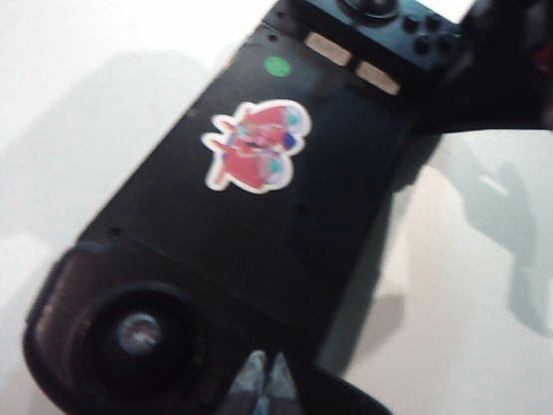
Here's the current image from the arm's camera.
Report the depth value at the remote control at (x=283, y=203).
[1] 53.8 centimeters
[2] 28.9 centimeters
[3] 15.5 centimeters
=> [3] 15.5 centimeters
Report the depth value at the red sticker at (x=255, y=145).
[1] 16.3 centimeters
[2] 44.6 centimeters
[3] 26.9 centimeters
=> [1] 16.3 centimeters
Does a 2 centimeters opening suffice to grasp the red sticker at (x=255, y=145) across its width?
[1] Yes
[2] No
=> [2] No
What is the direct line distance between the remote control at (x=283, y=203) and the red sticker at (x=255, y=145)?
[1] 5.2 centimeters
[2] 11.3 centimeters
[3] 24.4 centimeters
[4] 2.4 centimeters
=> [4] 2.4 centimeters
